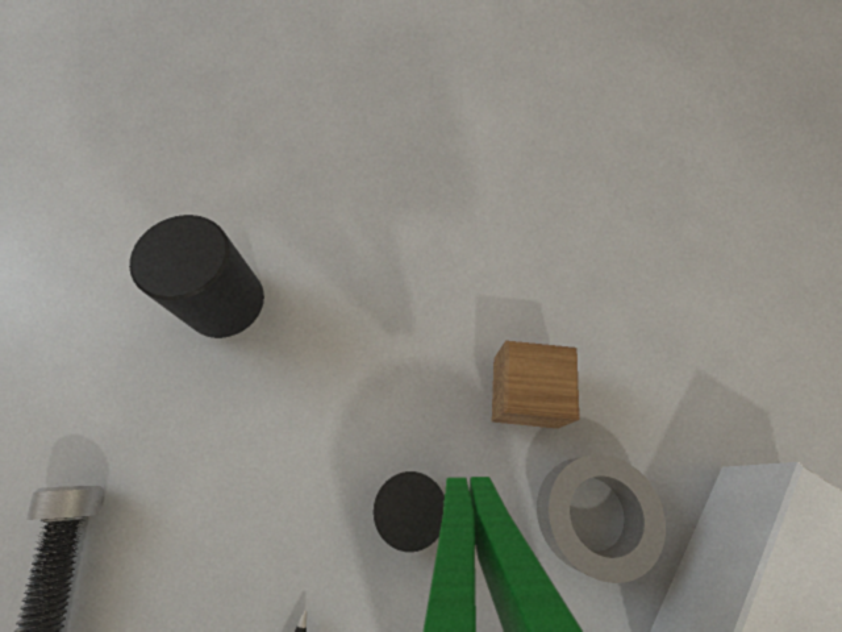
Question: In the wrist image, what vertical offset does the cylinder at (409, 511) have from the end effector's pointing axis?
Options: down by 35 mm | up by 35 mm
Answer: down by 35 mm

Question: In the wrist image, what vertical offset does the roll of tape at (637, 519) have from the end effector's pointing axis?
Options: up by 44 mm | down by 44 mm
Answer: down by 44 mm

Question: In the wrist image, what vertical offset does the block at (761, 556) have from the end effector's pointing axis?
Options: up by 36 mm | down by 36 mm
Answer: down by 36 mm

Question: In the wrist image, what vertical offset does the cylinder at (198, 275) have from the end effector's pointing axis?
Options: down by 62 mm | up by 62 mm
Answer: up by 62 mm

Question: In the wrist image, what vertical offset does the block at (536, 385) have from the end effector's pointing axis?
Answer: up by 14 mm

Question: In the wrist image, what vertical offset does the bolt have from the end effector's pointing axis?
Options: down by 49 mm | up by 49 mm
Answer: down by 49 mm

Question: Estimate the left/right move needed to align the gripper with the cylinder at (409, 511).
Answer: left by 19 mm

